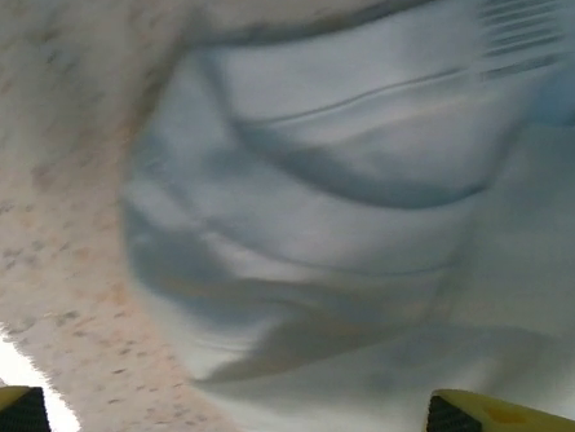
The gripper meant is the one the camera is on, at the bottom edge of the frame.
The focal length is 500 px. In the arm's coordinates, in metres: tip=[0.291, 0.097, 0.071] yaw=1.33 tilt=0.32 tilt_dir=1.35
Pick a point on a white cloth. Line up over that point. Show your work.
White cloth: at (375, 221)
Where the gripper would land: (172, 270)
Gap right in the picture ≈ 0.066 m
Gap up in the picture ≈ 0.003 m
Picture right, in the arm's axes = (cos(yaw), sin(yaw)) = (cos(1.33), sin(1.33)) = (0.238, 0.971)
Picture up, in the arm's axes = (-sin(yaw), cos(yaw)) = (-0.971, 0.238)
Move = gap right × picture right + gap up × picture up = 0.066 × (0.238, 0.971) + 0.003 × (-0.971, 0.238) = (0.013, 0.065) m
New position = tip + move = (0.291, 0.097) + (0.013, 0.065) = (0.304, 0.162) m
Distance to move = √(0.013² + 0.065²) = 0.066 m
Already lined up (within 0.02 m)? 0.066 ≥ 0.02, so no
